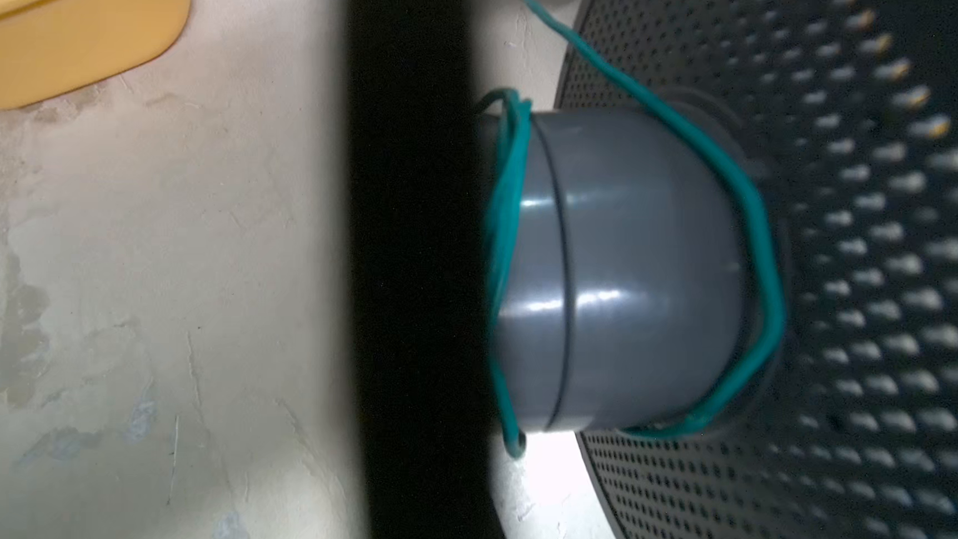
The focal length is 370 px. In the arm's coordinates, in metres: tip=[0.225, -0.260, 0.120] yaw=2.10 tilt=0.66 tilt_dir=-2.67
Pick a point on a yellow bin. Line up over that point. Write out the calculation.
Yellow bin: pixel (39, 29)
Going straight down, the gripper lands at: (437, 409)
Offset right in the image ≈ -0.177 m
Offset up in the image ≈ 0.161 m
Image right, in the arm's axes = (cos(yaw), sin(yaw)) = (cos(2.10), sin(2.10)) = (-0.505, 0.863)
Image up, in the arm's axes = (-sin(yaw), cos(yaw)) = (-0.863, -0.505)
Move = offset right · image right + offset up · image up = -0.177 · (-0.505, 0.863) + 0.161 · (-0.863, -0.505) = (-0.050, -0.234) m
Target = tip + move = (0.225, -0.260) + (-0.050, -0.234) = (0.175, -0.494) m
Length of the move = √((-0.050)² + (-0.234)²) = 0.239 m
Lined up already (within 0.02 m)? 0.239 ≥ 0.02, so no
